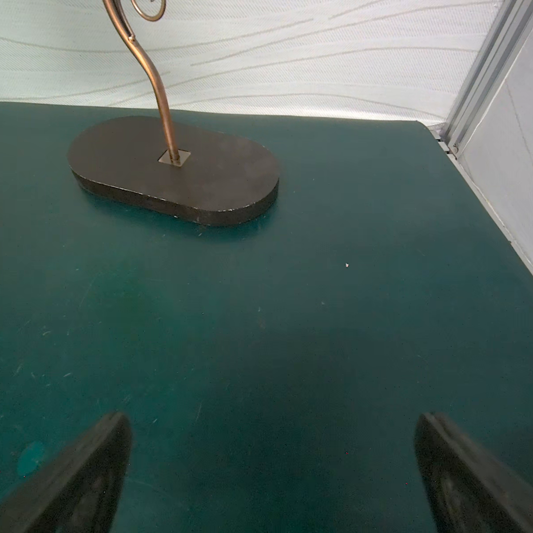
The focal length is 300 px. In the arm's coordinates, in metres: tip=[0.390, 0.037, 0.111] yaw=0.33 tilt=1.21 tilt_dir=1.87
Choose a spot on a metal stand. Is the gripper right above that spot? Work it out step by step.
Metal stand: pixel (173, 165)
Spot straight below the gripper: (257, 483)
Offset right in the image ≈ -0.095 m
Offset up in the image ≈ 0.243 m
Image right, in the arm's axes = (cos(yaw), sin(yaw)) = (cos(0.33), sin(0.33)) = (0.946, 0.324)
Image up, in the arm's axes = (-sin(yaw), cos(yaw)) = (-0.324, 0.946)
Move = offset right × image right + offset up × image up = -0.095 × (0.946, 0.324) + 0.243 × (-0.324, 0.946) = (-0.169, 0.199) m
Goal = tip + move = (0.390, 0.037) + (-0.169, 0.199) = (0.221, 0.236) m
Length of the move = √((-0.169)² + 0.199²) = 0.261 m
Lined up (within 0.02 m)? 0.261 ≥ 0.02, so no
